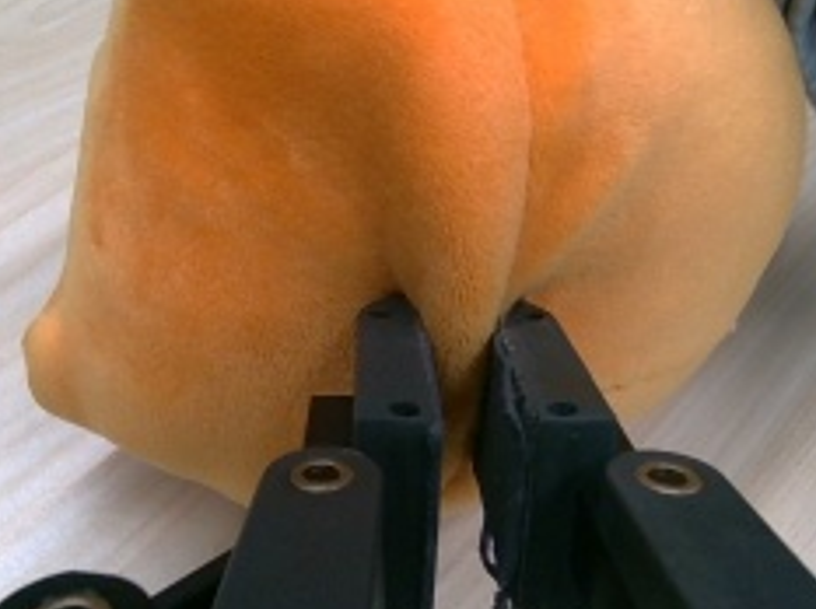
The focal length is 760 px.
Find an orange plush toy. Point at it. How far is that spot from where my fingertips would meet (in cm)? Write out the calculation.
Where the fingertips would meet: at (454, 365), depth ~ 11.2 cm
Orange plush toy: at (450, 103), depth ~ 8.4 cm
Ahead = object depth - fingertip depth = 8.4 - 11.2 = -2.8 cm
Right of the fingertips ~ -0.3 cm
Down from the fingertips ~ -3.1 cm
Straight-line distance = sqrt(ahead**2 + right**2 + down**2) = sqrt((-2.8)**2 + (-0.3)**2 + (-3.1)**2) = 4.2 cm
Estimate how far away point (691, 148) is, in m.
0.11
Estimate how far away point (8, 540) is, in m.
0.15
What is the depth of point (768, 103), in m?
0.11
